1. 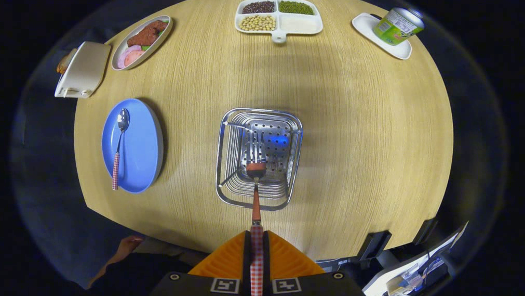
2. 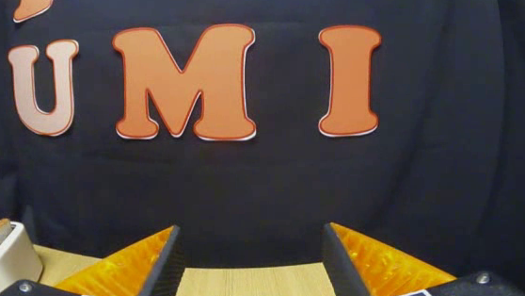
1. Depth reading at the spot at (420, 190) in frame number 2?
30.8 in.
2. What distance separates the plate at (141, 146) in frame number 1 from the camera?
10.7 in.
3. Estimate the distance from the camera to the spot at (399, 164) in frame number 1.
8.9 in.
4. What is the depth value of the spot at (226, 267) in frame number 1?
3.0 in.
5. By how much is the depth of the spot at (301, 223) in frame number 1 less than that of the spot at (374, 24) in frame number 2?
15.9 in.
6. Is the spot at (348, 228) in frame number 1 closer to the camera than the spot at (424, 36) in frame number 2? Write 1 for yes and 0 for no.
1
